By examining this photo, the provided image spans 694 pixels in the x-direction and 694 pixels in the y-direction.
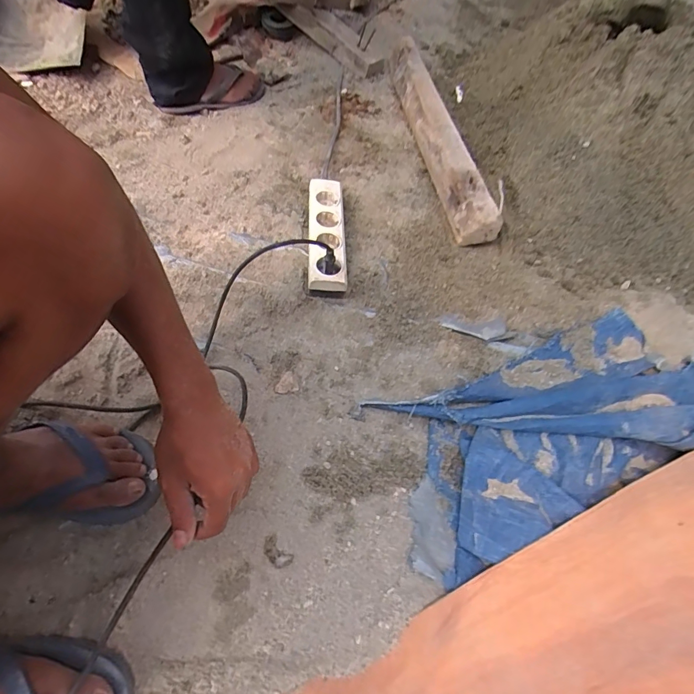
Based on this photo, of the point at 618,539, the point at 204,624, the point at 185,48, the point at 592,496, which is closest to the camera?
the point at 204,624

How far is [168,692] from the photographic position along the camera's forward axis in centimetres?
39.8

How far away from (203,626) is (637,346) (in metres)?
0.695

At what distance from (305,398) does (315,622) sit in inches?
10.28

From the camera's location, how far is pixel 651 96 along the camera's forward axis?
667mm

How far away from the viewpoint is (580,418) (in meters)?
0.576

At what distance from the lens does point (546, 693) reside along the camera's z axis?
1.334 ft

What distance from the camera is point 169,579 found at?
0.444 metres

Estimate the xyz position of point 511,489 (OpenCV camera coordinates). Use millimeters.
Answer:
(208, 180, 526)

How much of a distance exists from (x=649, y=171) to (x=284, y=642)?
866 mm

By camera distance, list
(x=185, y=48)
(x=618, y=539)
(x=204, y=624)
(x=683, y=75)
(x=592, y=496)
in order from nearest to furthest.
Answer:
(x=204, y=624)
(x=618, y=539)
(x=592, y=496)
(x=683, y=75)
(x=185, y=48)

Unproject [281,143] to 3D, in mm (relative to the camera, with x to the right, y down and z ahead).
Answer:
(-132, -410, 834)

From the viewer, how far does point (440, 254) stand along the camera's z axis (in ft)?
2.344

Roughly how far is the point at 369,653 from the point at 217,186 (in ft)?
2.464

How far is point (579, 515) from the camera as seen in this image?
0.500 meters

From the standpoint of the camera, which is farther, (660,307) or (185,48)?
(185,48)

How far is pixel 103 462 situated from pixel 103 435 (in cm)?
3.7

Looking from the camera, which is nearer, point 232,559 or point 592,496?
point 232,559

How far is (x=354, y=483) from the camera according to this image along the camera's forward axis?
52.4 cm

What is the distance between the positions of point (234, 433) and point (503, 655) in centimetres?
35.5

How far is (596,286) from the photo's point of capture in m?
0.711

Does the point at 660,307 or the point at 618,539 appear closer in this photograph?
the point at 618,539

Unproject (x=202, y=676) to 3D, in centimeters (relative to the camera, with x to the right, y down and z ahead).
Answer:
(-14.0, 32.1, 40.5)
